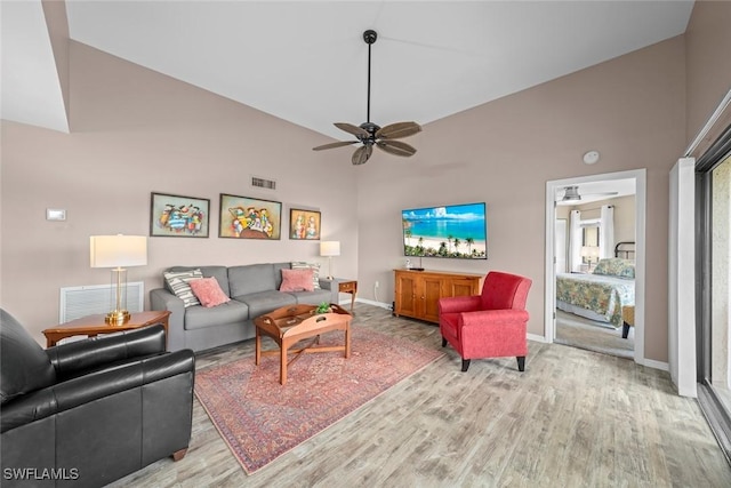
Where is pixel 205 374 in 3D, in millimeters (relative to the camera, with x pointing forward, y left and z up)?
(2676, 1522, -1235)

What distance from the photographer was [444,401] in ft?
7.43

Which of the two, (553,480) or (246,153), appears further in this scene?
(246,153)

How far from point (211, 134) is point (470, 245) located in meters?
4.11

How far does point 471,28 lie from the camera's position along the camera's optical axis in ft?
8.94

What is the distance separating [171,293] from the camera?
3307mm

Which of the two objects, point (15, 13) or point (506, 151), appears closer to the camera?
point (15, 13)

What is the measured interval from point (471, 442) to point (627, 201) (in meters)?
7.44

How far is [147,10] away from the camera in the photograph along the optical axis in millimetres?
2576

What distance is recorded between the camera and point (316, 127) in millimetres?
5141

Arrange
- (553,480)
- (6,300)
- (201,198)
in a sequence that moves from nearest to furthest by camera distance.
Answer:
(553,480) → (6,300) → (201,198)

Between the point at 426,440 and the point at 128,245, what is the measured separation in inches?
117

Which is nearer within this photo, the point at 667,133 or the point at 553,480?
the point at 553,480

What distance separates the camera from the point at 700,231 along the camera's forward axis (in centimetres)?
246

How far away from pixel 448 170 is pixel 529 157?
119cm

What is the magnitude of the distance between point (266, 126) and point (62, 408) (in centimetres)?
429

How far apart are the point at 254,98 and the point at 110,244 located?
9.08ft

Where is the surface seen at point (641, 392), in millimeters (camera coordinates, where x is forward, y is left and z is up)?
(2418, -2365, -1273)

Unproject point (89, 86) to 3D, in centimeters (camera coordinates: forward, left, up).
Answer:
(306, 299, 171)

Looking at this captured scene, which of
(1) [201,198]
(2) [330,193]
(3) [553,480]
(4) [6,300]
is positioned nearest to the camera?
(3) [553,480]

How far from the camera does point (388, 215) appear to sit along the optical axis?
18.0 ft

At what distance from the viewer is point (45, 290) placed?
2.86 m

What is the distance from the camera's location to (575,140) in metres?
3.42
